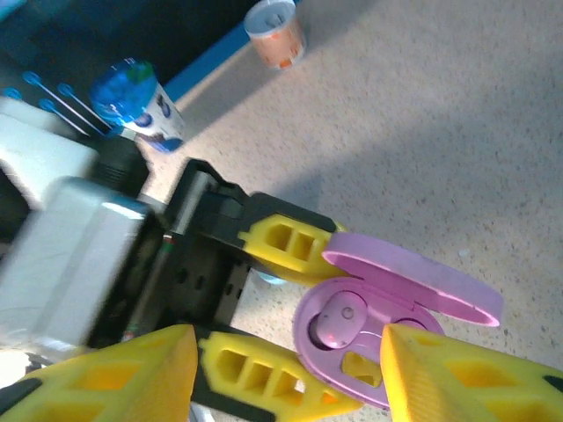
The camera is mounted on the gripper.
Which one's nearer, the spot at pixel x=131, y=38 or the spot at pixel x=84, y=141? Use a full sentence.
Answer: Comparing the spot at pixel x=131, y=38 and the spot at pixel x=84, y=141, the smaller distance from the camera belongs to the spot at pixel x=84, y=141.
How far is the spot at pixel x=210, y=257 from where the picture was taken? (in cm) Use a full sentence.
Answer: The distance from the camera to the spot at pixel x=210, y=257 is 15.7 cm.
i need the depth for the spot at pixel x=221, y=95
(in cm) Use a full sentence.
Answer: In camera coordinates, the spot at pixel x=221, y=95 has a depth of 52.9 cm.
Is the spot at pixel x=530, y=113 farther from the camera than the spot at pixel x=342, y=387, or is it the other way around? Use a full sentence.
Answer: When the spot at pixel x=530, y=113 and the spot at pixel x=342, y=387 are compared by camera distance, the farther is the spot at pixel x=530, y=113.
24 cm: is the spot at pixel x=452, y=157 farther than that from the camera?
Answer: Yes
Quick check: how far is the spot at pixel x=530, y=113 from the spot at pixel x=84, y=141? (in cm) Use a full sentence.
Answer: The 3D distance between the spot at pixel x=530, y=113 and the spot at pixel x=84, y=141 comes to 40.8 cm.
